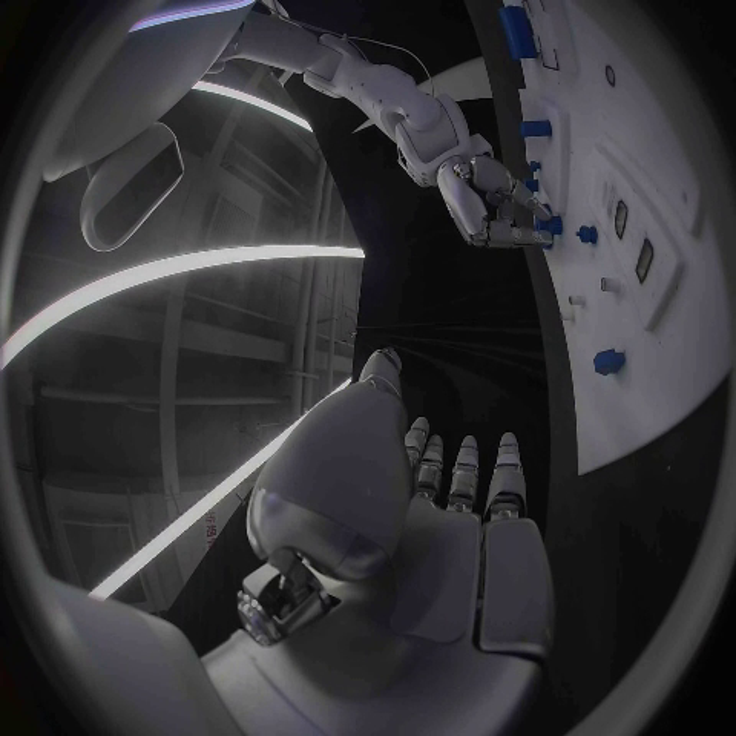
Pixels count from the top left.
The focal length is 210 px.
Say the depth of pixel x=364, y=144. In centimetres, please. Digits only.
105.9

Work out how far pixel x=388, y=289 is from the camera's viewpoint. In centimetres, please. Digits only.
141.2

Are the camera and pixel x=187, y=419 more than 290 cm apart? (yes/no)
no

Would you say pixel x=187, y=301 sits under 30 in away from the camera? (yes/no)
no

